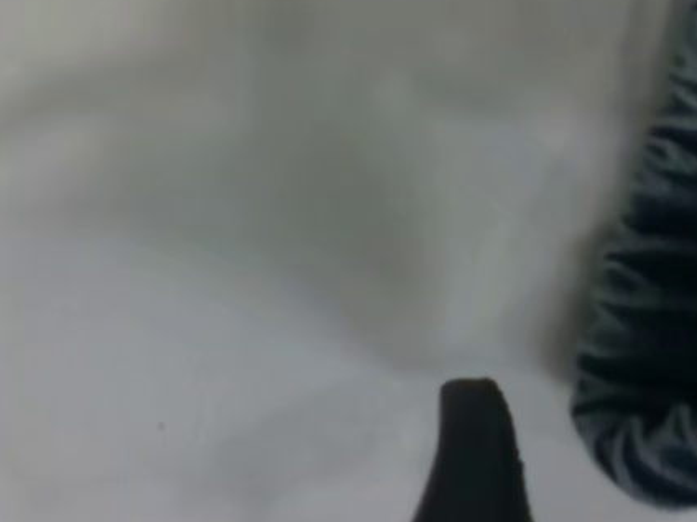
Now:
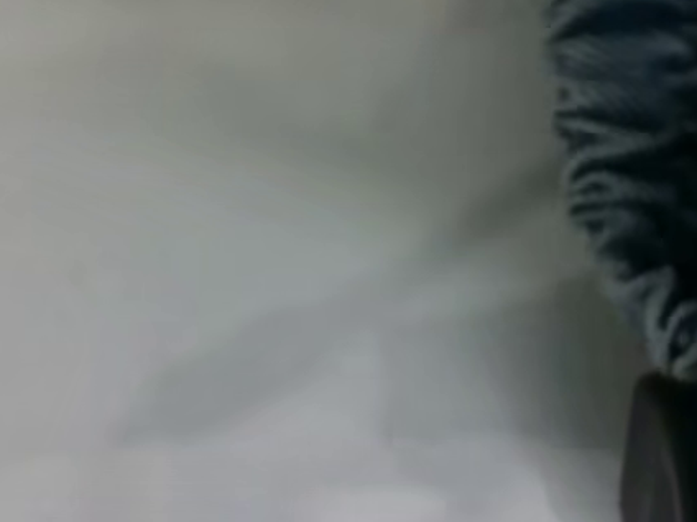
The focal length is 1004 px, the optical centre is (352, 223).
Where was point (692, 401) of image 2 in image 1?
on the gripper
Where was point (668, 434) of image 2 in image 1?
on the gripper
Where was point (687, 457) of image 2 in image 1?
on the gripper
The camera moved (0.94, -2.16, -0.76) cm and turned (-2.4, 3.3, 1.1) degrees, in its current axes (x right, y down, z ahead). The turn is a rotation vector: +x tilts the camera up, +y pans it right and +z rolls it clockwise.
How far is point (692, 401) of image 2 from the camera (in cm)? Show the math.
Match in image 1: it moves with the camera, so can't triangulate
Estimated depth ≈ 11.8 cm
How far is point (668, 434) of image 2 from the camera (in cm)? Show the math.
Match in image 1: it moves with the camera, so can't triangulate
Estimated depth ≈ 11.0 cm
